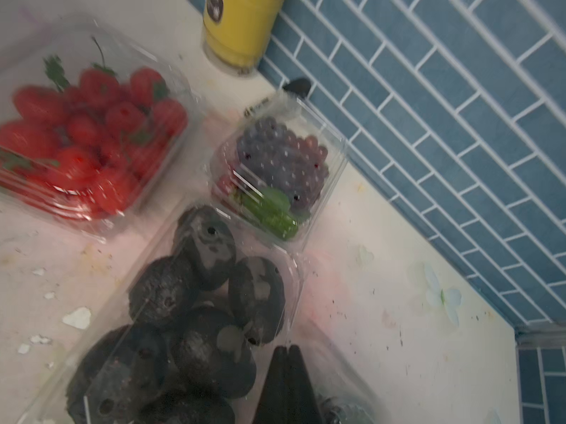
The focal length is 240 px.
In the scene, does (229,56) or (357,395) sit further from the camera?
(229,56)

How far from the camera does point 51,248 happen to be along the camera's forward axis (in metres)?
0.234

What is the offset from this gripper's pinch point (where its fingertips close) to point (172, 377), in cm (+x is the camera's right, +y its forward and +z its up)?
(-8.1, 7.7, -6.0)

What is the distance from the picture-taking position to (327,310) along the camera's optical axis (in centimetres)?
34.2

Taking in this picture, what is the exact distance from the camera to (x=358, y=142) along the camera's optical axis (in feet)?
1.674

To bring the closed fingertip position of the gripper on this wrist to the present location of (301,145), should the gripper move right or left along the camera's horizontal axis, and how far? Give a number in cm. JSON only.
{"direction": "right", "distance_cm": 2.7}

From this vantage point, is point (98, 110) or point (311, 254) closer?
point (98, 110)

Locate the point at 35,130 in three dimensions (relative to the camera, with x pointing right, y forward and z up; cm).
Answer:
(-22.1, 21.4, 6.8)

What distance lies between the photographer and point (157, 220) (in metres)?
0.289

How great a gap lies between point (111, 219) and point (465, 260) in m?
0.611

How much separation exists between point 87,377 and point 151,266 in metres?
0.074

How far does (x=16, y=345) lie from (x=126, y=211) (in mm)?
132

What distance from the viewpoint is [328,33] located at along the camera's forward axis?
43.1 centimetres

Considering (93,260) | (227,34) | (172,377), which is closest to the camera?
(172,377)

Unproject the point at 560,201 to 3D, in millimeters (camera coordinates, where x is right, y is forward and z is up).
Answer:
(423, 365, 15)

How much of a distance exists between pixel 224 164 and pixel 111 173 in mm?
110

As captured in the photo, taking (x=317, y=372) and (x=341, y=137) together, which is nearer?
(x=317, y=372)

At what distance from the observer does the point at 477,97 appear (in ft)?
1.212

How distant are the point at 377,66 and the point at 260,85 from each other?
0.220 meters

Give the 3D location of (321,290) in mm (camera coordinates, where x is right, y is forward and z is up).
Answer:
(57, 352, -110)

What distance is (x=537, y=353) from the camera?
489 millimetres

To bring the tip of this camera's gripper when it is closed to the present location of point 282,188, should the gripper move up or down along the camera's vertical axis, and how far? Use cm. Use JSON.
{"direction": "up", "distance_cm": 8.0}

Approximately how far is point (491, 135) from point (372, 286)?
290 millimetres

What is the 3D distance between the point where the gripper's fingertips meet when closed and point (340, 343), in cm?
27.5

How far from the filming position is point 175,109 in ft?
0.958

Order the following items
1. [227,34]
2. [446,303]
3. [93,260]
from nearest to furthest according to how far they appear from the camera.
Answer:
[93,260] → [227,34] → [446,303]

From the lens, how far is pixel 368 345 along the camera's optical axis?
0.347 meters
